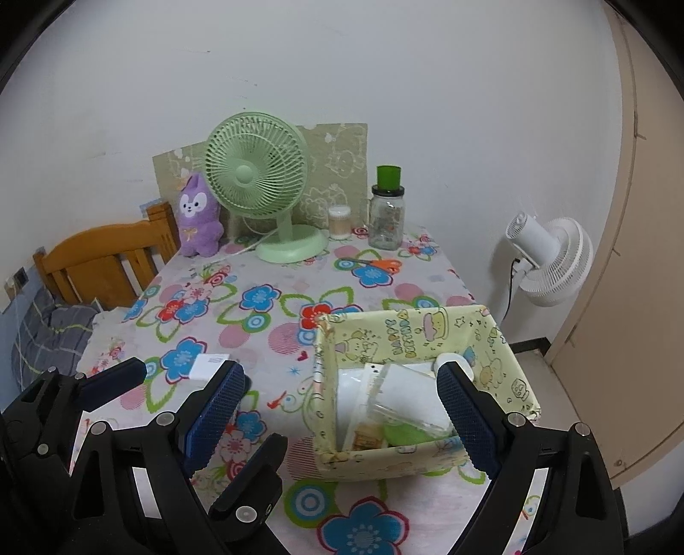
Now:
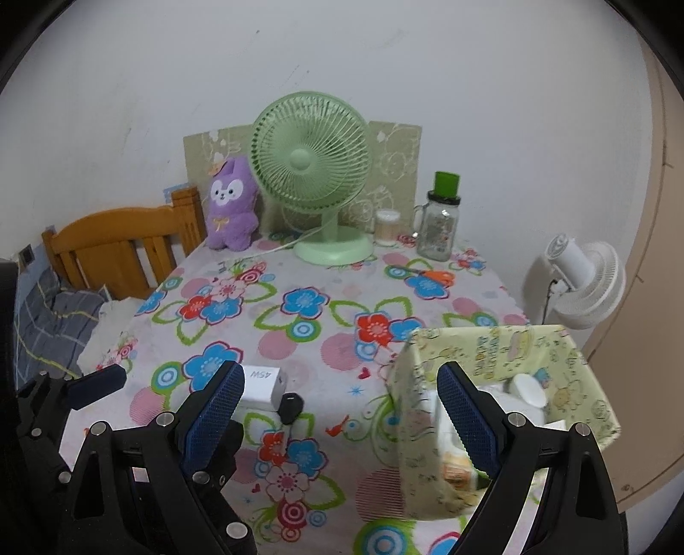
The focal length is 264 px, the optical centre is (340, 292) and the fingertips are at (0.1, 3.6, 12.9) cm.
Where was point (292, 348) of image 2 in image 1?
[245, 338]
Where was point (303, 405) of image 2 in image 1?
[250, 384]
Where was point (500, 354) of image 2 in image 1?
[416, 334]
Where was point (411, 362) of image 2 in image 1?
[315, 342]
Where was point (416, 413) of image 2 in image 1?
[313, 383]
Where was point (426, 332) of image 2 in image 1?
[333, 317]
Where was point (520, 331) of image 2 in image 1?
[432, 312]
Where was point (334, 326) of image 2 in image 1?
[282, 317]
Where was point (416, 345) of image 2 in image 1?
[320, 328]
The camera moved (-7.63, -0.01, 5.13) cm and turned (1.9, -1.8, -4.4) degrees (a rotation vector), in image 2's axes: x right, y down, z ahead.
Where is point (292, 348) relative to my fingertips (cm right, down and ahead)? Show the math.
In image 1: (245, 338)
Lens distortion: too large to triangulate
Depth by eye ≈ 33.2 cm
Right of the camera ≈ -6.2 cm
Down from the camera ≈ 7.3 cm
Offset = (right, down, depth) − fingertips = (-6.2, 7.3, 33.2) − (0.1, 3.6, 12.9) = (-6.3, 3.7, 20.3) cm
Between the fingers? no
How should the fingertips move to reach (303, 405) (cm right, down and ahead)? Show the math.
In image 1: (250, 384)
Lens distortion: too large to triangulate
Depth by eye ≈ 26.0 cm
Right of the camera ≈ -3.9 cm
Down from the camera ≈ 12.0 cm
Offset = (right, down, depth) − fingertips = (-3.9, 12.0, 26.0) − (0.1, 3.6, 12.9) = (-4.0, 8.4, 13.1) cm
Between the fingers? no
